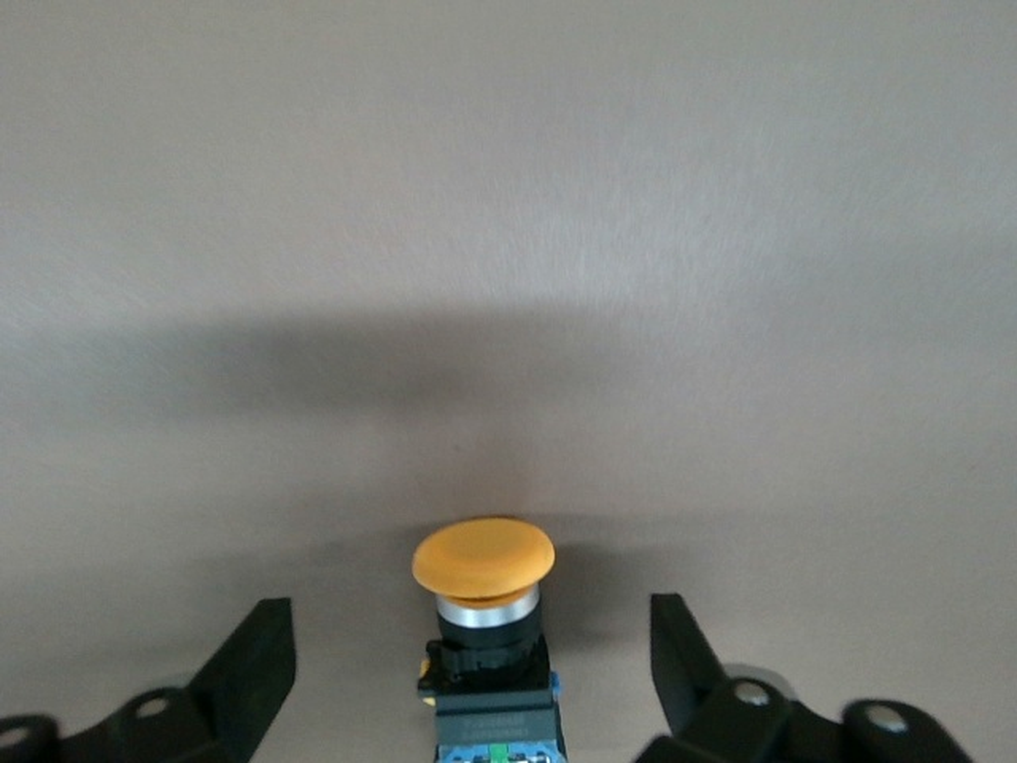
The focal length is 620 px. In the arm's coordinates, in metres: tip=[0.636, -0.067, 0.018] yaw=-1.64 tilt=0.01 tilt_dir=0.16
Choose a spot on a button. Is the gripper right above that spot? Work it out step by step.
Button: pixel (482, 561)
Where the gripper would land: (471, 607)
Offset right in the picture ≈ 0.002 m
Offset up in the picture ≈ 0.011 m
Picture right, in the arm's axes = (cos(yaw), sin(yaw)) = (cos(-1.64), sin(-1.64)) = (-0.069, -0.998)
Picture up, in the arm's axes = (-sin(yaw), cos(yaw)) = (0.998, -0.069)
Move = offset right * picture right + offset up * picture up = 0.002 * (-0.069, -0.998) + 0.011 * (0.998, -0.069) = (0.011, -0.003) m
New position = tip + move = (0.636, -0.067) + (0.011, -0.003) = (0.647, -0.070) m
Distance to move = sqrt(0.011^2 + (-0.003)^2) = 0.011 m
Lined up (within 0.02 m)? 0.011 < 0.02, so yes
